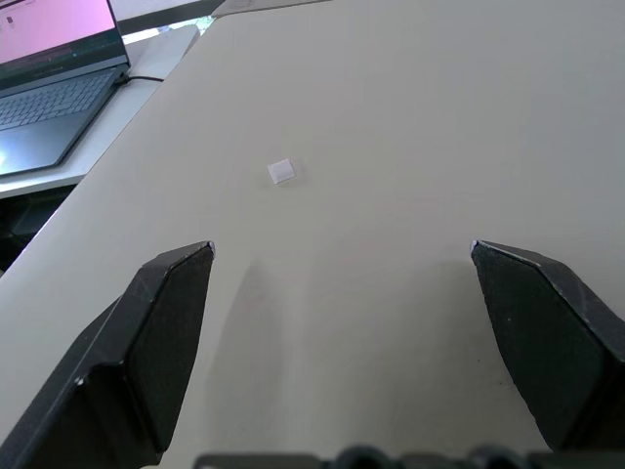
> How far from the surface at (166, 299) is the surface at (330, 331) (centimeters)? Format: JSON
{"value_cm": 5.4}
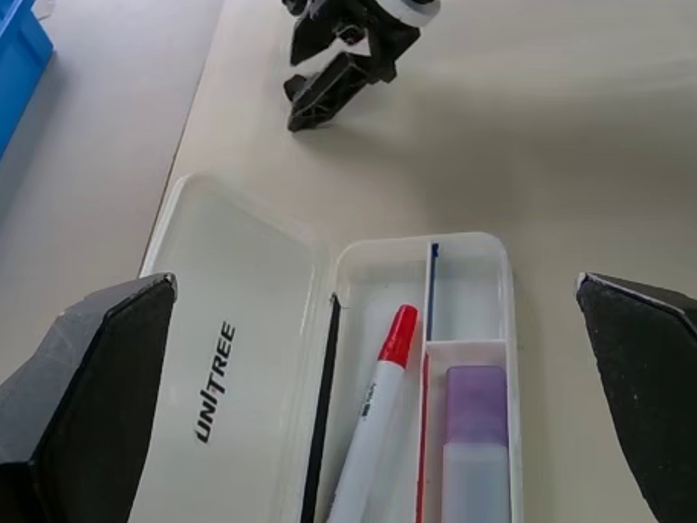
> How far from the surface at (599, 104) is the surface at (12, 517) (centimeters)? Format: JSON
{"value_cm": 36.1}
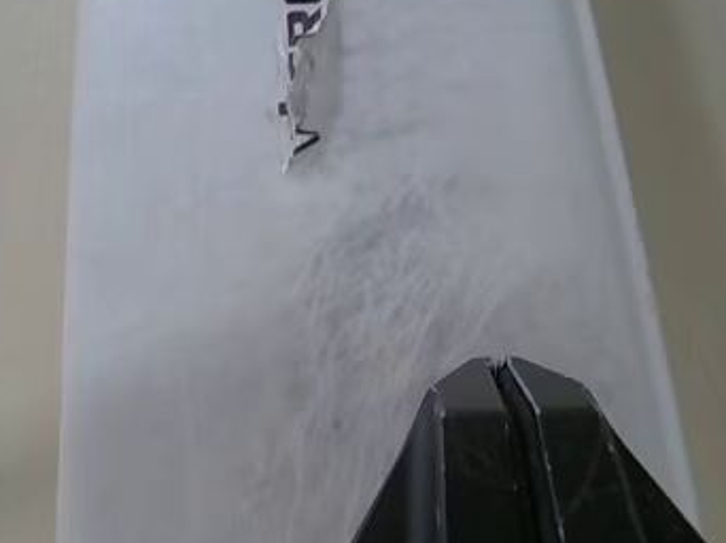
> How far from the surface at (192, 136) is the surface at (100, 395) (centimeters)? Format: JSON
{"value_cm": 4.0}
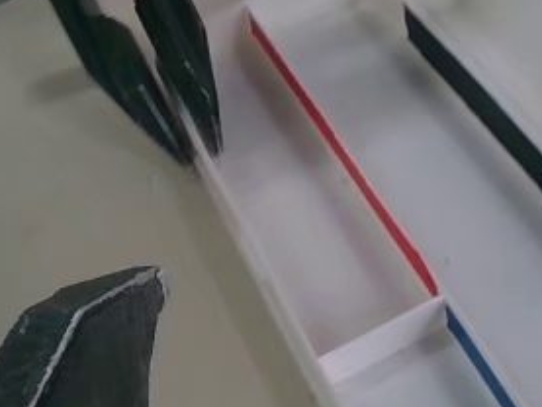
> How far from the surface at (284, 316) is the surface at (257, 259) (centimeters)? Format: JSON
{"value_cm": 2.0}
